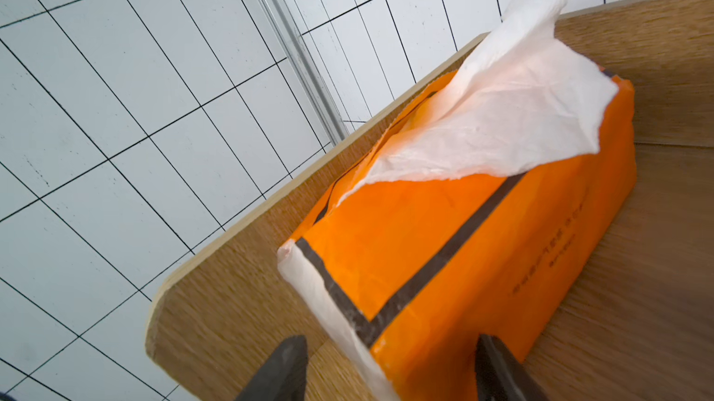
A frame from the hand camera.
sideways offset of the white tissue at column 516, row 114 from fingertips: 1.7 inches to the right
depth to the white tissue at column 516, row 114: 4.4 inches
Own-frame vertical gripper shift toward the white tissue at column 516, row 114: up
